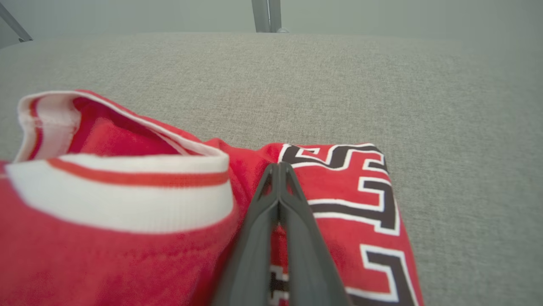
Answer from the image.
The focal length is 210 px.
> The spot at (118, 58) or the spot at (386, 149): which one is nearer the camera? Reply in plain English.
Looking at the spot at (118, 58) and the spot at (386, 149), what sits nearer the lens is the spot at (386, 149).
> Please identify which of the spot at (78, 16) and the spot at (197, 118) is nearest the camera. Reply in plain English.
The spot at (78, 16) and the spot at (197, 118) differ in depth, and the closer of them is the spot at (197, 118).
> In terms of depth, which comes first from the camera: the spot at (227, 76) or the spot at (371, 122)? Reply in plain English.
The spot at (227, 76) and the spot at (371, 122) differ in depth, and the closer of them is the spot at (371, 122).
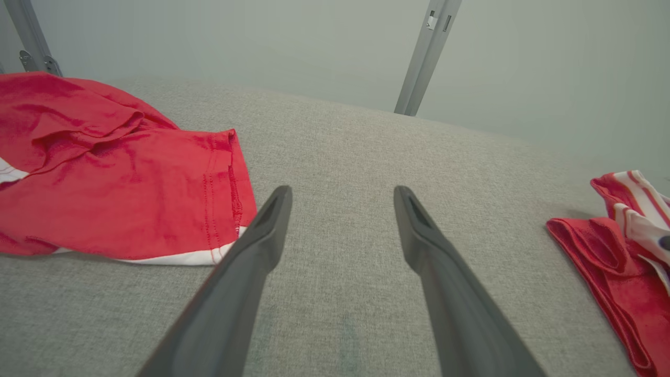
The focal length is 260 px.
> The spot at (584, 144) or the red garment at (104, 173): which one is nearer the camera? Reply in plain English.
Looking at the spot at (584, 144) and the red garment at (104, 173), what sits nearer the lens is the red garment at (104, 173).
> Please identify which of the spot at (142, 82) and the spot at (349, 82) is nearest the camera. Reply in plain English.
The spot at (142, 82) and the spot at (349, 82) differ in depth, and the closer of them is the spot at (142, 82).
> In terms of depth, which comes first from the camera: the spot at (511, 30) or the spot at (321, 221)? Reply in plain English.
The spot at (511, 30) and the spot at (321, 221) differ in depth, and the closer of them is the spot at (321, 221).
